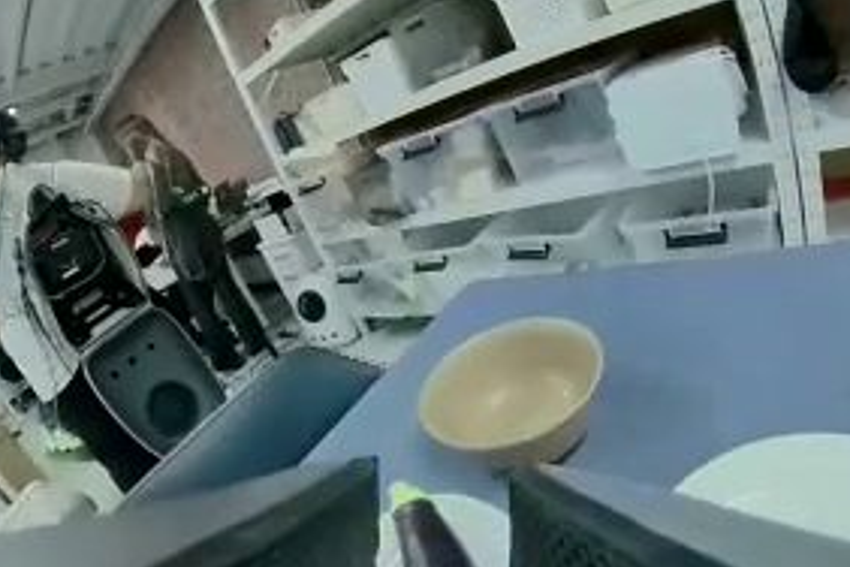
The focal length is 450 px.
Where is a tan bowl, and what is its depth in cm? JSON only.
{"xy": [507, 402], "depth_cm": 30.4}
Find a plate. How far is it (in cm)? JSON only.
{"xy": [842, 487], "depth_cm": 15.0}
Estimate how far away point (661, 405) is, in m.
0.26
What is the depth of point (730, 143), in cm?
97.9
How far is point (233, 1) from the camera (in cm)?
256.3
